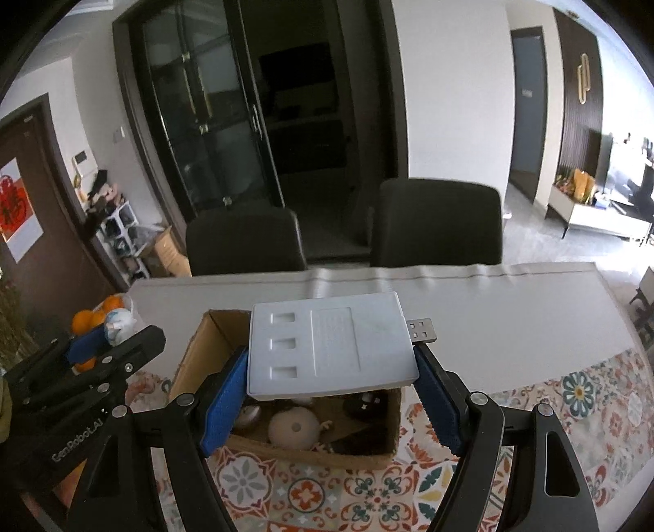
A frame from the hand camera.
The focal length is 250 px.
[INFO] true distance the spot at <352, 206> to the spot at <382, 372>: 63 inches
[INFO] real distance the spot at <239, 432> to the spot at <409, 431>: 10 inches
[INFO] measured depth of the spot at <283, 296>: 21 inches
[INFO] Euclidean distance the spot at <147, 299> to the spot at <283, 296>: 17 inches
